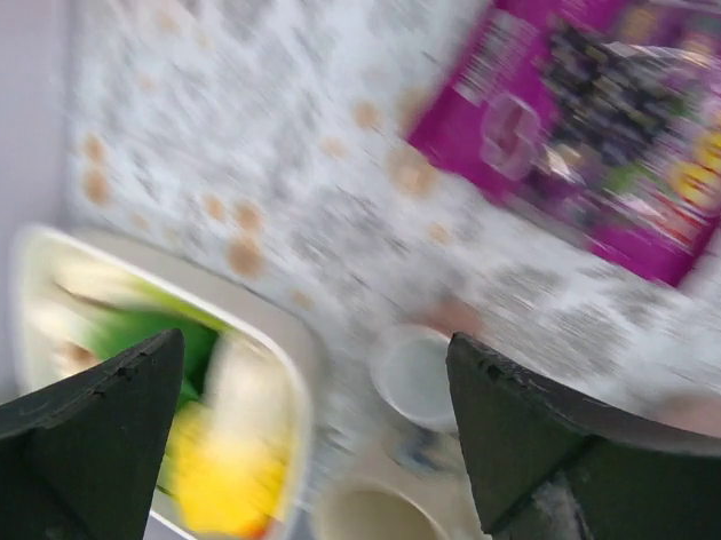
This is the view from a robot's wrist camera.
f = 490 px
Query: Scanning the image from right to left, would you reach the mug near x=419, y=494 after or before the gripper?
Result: before
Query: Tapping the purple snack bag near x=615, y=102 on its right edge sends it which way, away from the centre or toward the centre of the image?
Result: toward the centre
